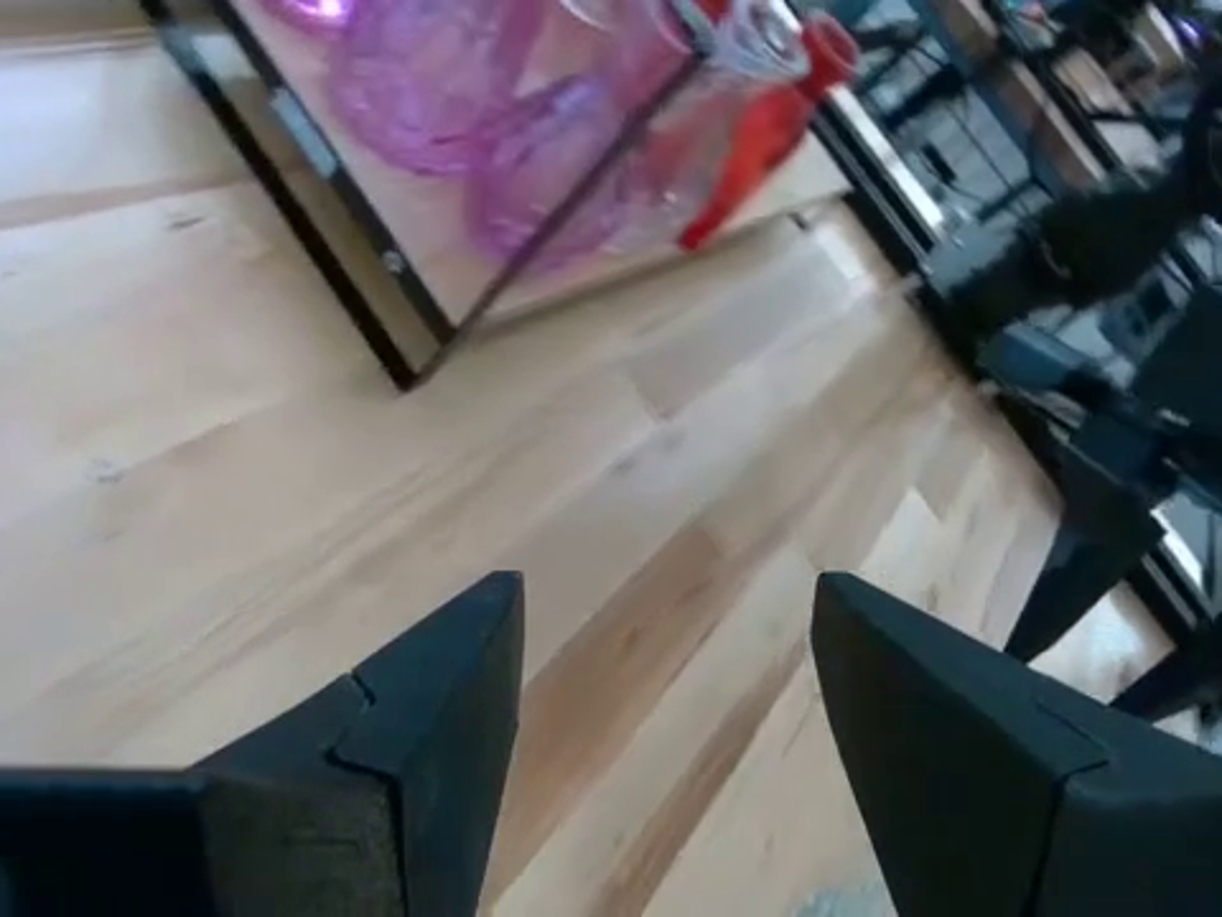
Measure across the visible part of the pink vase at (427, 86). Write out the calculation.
Real span ≈ 6.9 cm
Opposite edges: (332, 86), (512, 86)
Span in the image = 512 - 332 = 180 px
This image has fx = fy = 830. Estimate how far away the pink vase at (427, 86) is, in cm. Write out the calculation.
Distance from the camera = focal length × real span / span in the image = 830 × 6.9 / 180 = 31.8 cm
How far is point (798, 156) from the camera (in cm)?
55.5
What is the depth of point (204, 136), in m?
0.324
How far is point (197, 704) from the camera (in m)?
0.236
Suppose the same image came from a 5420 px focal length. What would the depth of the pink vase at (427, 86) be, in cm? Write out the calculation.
Distance from the camera = focal length × real span / span in the image = 5420 × 6.9 / 180 = 207.8 cm
